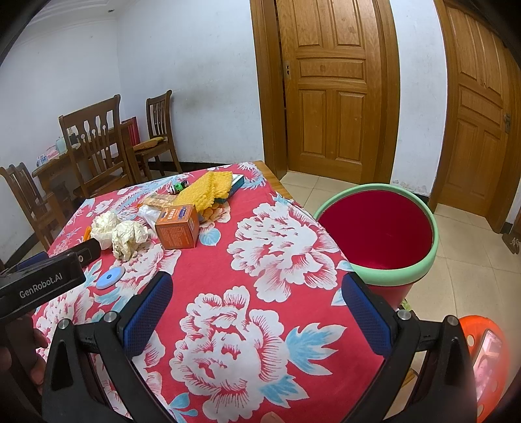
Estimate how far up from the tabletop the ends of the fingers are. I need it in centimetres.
about 7.4 cm
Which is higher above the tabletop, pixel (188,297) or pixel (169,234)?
pixel (169,234)
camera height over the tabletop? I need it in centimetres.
about 17.7 cm
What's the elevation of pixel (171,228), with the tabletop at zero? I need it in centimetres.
about 3.6 cm
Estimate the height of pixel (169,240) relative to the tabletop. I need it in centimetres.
about 1.7 cm
